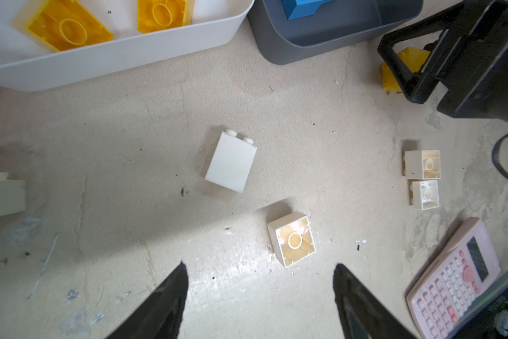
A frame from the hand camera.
<question>If the photo were flipped vertically, which side would the grey tray at <345, 23> be on, right or left?</question>
<answer>right</answer>
<question>If the arm jogs its gripper a bit to the left in the camera image, does that move it away from or toward the chunky yellow plastic lego brick at <161, 14>?</question>
<answer>toward</answer>
<question>The white tray at <74, 65> lands on which side, right or left, if the image is flipped side-to-side?</question>
<answer>right</answer>
<question>If the goal is to get the grey tray at <345, 23> farther from the photo's vertical midline, should I tap its right or left side?</question>
<answer>left</answer>
<question>Scanning the camera image from right to left, does the chunky yellow plastic lego brick at <161, 14> show up later than the gripper?</question>
<answer>yes</answer>
<question>For someone facing the lens head-on, which arm, right or left, would have to reach across their body to touch the white tray at <74, 65>?</question>
<answer>left</answer>
